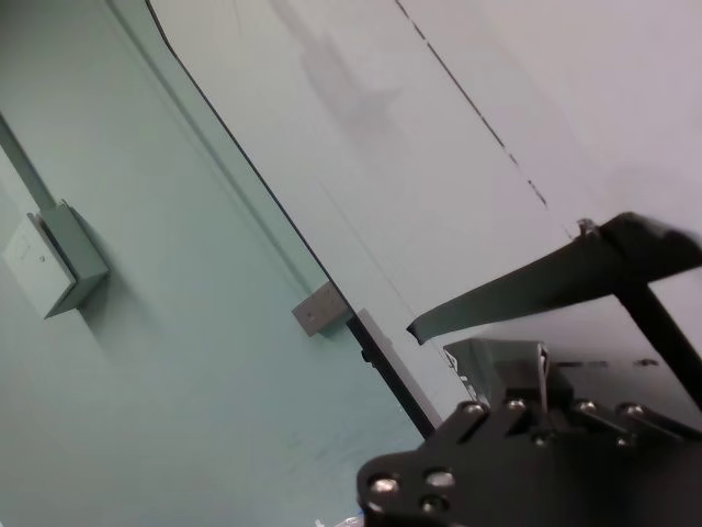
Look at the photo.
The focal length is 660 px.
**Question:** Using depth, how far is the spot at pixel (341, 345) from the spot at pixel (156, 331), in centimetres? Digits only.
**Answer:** 61.6

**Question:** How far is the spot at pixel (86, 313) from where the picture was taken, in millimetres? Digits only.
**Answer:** 2073

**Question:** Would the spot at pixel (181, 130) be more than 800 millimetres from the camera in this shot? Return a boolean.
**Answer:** True

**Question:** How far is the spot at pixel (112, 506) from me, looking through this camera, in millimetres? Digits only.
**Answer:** 2239

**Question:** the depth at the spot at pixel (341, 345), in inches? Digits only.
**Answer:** 64.8

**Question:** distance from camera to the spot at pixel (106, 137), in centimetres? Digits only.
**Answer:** 183.0

